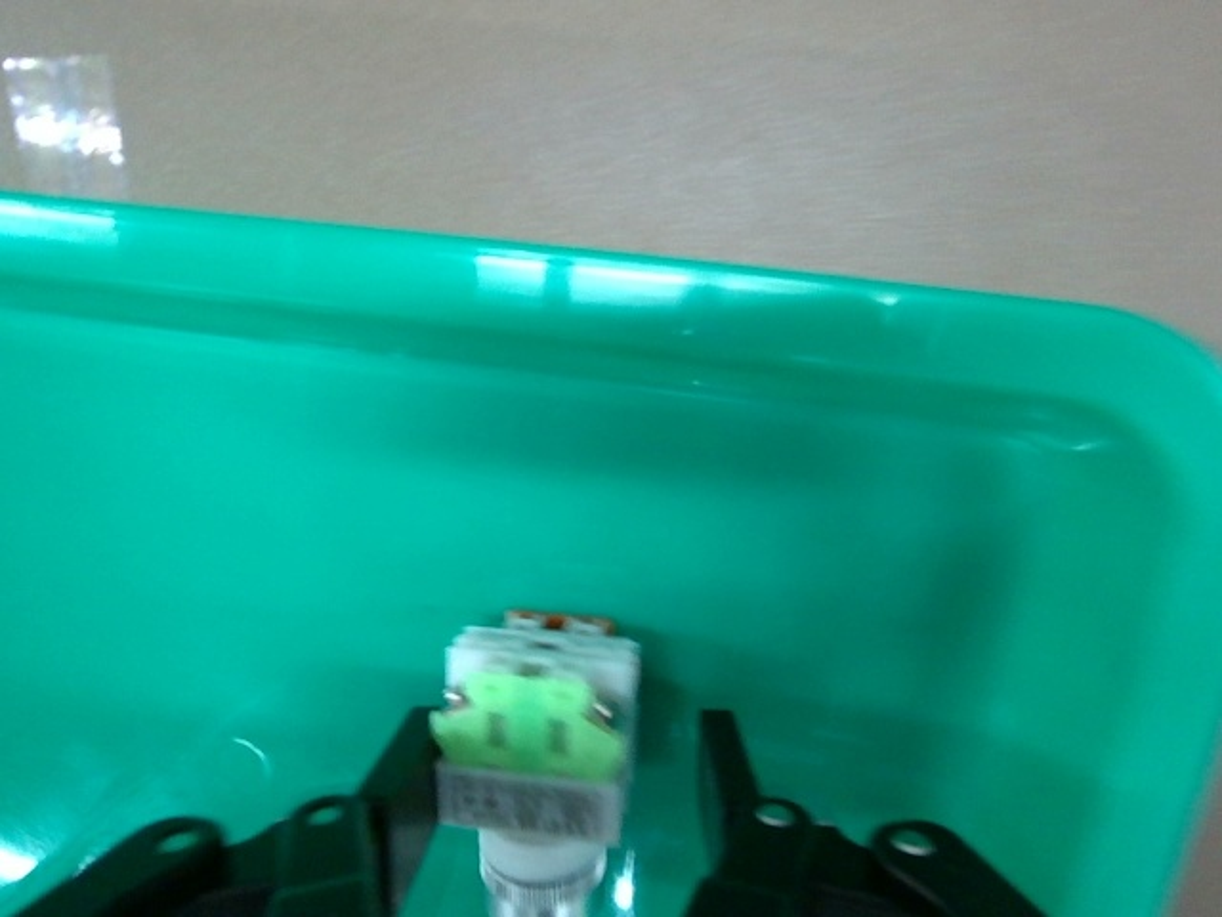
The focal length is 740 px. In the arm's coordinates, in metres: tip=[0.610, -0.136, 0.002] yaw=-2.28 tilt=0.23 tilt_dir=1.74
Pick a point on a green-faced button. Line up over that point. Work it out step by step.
Green-faced button: at (533, 736)
Going straight down, the gripper lands at: (570, 746)
Gap right in the image ≈ -0.002 m
Gap up in the image ≈ 0.018 m
Image right, in the arm's axes = (cos(yaw), sin(yaw)) = (cos(-2.28), sin(-2.28)) = (-0.651, -0.759)
Image up, in the arm's axes = (-sin(yaw), cos(yaw)) = (0.759, -0.651)
Move = gap right · image right + gap up · image up = -0.002 · (-0.651, -0.759) + 0.018 · (0.759, -0.651) = (0.015, -0.010) m
New position = tip + move = (0.610, -0.136) + (0.015, -0.010) = (0.625, -0.146) m
Distance to move = √(0.015² + (-0.010)²) = 0.018 m
Lined up before moving (within 0.02 m)? 0.018 < 0.02, so yes
